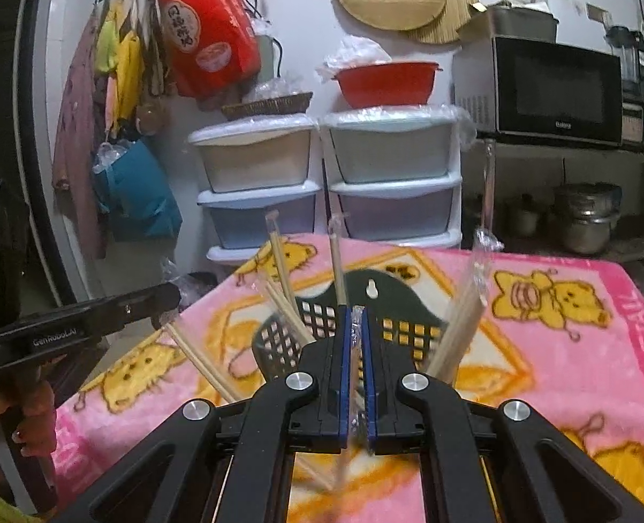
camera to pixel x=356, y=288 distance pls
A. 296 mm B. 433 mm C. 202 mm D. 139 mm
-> A.
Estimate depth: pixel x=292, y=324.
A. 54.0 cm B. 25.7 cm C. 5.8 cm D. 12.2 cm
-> B.
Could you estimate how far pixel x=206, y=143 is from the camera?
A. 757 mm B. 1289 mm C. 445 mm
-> A.
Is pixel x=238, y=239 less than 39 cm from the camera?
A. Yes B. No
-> B.
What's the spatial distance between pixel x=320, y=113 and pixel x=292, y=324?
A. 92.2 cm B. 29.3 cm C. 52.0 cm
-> A.
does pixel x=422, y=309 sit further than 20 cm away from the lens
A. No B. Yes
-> B.
